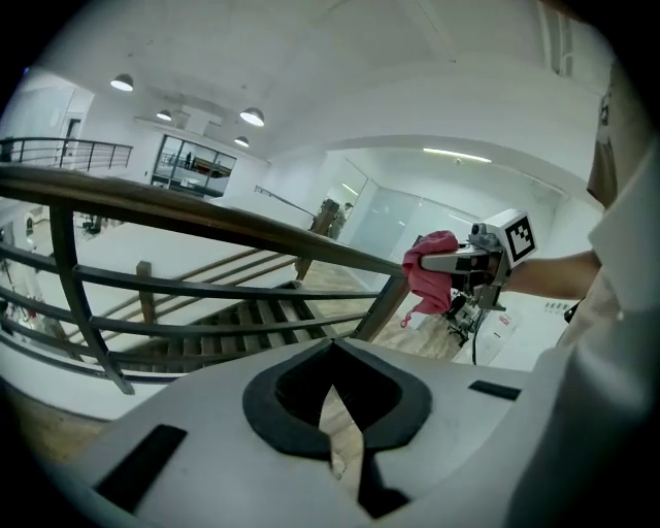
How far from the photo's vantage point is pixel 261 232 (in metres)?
0.370

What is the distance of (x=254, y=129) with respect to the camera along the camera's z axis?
4.159 metres

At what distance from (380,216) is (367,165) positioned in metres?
1.265

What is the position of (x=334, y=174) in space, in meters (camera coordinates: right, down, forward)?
(0.055, -1.860, 2.998)

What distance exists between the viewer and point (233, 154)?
17.472 ft

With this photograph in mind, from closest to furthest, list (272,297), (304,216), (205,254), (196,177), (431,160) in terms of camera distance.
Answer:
(272,297), (205,254), (304,216), (431,160), (196,177)

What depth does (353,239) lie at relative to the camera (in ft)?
13.886

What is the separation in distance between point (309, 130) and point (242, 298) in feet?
12.575

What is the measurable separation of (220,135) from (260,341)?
735.9 centimetres

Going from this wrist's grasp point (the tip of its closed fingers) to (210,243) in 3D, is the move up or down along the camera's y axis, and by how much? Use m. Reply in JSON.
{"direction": "up", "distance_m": 0.285}

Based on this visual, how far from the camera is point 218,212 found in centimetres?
29.2

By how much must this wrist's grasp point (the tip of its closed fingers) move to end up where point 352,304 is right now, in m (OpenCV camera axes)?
(0.329, 0.633, 2.439)

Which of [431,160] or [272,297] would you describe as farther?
[431,160]

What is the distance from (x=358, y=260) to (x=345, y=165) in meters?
3.434

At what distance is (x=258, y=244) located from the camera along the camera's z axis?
0.383m

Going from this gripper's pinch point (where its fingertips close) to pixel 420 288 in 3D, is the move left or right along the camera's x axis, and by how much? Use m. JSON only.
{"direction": "right", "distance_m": 0.134}

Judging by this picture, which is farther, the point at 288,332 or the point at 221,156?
the point at 221,156

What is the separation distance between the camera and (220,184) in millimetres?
5785

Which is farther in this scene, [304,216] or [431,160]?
[431,160]

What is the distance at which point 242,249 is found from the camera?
5.866ft

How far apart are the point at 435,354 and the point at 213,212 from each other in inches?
125.75

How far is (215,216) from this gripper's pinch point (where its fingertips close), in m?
0.355

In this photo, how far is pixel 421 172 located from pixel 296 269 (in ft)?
11.257

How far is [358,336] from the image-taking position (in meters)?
1.133

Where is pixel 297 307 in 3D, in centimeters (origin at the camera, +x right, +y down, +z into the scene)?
(-46.9, 60.1, 205.4)

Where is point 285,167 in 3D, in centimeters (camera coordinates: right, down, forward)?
(-150.3, -309.6, 444.2)

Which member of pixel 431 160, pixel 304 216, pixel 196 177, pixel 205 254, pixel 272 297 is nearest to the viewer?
pixel 272 297
